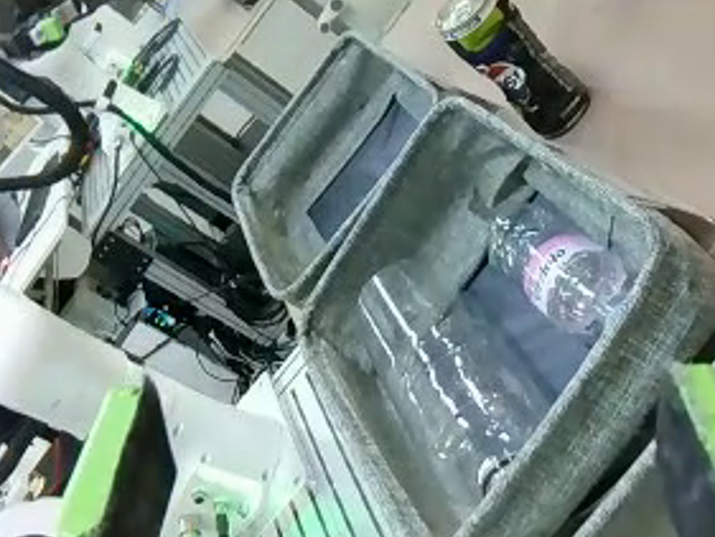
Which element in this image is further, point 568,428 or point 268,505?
point 268,505

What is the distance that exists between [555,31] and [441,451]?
0.40m

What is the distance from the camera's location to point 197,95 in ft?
7.39

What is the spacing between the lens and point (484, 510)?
1.512ft

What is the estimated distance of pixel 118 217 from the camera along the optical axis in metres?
2.40

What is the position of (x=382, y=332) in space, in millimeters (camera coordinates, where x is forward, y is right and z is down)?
(700, 19, 48)

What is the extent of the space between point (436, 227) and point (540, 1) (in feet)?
0.93

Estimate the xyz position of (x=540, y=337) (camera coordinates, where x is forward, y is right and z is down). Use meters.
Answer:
(0.600, 0.120, 0.046)

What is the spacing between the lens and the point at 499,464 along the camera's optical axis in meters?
0.56

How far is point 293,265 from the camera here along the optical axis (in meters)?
0.92

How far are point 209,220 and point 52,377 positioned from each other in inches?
67.64

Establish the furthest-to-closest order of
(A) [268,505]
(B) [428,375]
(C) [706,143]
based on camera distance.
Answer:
(A) [268,505]
(B) [428,375]
(C) [706,143]

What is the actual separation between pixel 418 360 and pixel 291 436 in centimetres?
45.5

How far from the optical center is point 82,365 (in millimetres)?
985

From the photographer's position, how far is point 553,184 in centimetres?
64.8

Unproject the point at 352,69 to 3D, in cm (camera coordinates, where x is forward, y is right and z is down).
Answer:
(95.5, -0.6, -20.7)

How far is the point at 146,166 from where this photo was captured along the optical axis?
2333mm

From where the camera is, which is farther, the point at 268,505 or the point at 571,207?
the point at 268,505

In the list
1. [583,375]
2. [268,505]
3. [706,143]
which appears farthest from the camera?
[268,505]

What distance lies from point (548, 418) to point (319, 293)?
0.949 ft

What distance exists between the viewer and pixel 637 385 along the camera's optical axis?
45.1 cm

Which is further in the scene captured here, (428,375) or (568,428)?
(428,375)

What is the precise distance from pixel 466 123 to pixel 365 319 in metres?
0.17
